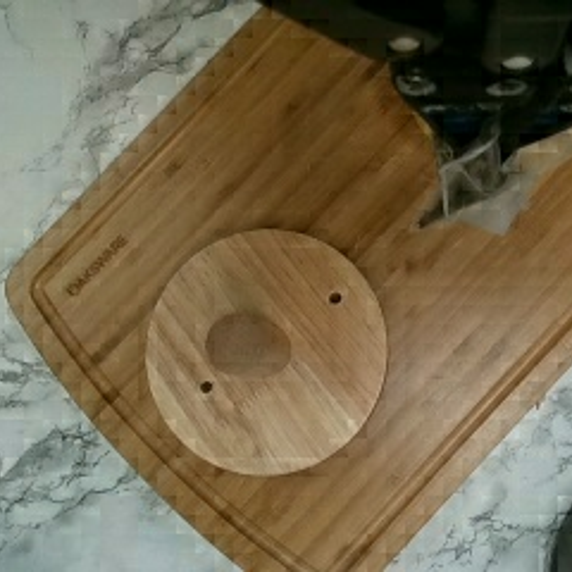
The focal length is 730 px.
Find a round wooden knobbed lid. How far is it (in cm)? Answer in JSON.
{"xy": [265, 351], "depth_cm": 37.4}
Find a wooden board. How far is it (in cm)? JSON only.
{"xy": [334, 144], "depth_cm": 46.2}
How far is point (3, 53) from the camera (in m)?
0.52
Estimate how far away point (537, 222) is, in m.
0.44
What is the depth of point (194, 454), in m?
0.45
